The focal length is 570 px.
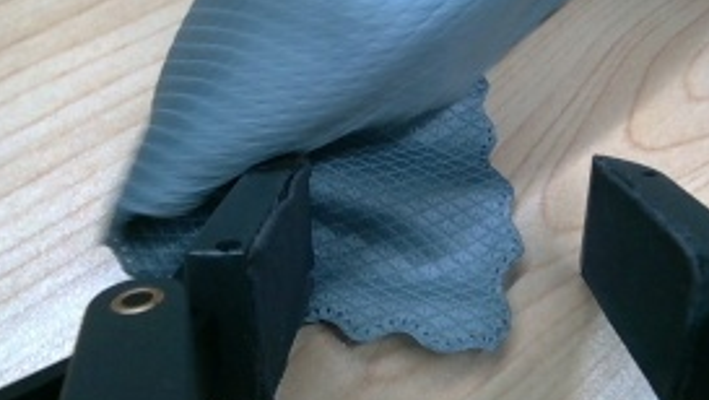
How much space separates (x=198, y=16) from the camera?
0.09 meters

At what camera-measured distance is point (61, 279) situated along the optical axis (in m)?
0.11

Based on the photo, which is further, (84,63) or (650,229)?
(84,63)

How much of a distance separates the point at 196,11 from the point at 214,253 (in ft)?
0.13

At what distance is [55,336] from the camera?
10.6 cm

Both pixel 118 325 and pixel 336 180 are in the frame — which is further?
pixel 336 180

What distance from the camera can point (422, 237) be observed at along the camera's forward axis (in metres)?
0.10

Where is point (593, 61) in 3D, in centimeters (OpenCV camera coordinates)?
(5.8, -3.4, 13.1)

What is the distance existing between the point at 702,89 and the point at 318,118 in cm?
9.9

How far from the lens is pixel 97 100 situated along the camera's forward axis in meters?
0.13

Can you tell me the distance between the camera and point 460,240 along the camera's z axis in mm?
95

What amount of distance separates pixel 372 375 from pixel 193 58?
61mm

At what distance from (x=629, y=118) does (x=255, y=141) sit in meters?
0.09

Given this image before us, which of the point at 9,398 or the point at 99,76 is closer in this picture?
the point at 9,398

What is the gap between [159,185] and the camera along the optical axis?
87mm

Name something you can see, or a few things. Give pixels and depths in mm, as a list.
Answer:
- scalloped hem [429,284]: 92 mm

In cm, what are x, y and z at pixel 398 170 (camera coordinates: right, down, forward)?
(0.8, -0.5, 10.0)

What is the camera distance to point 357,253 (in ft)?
0.32
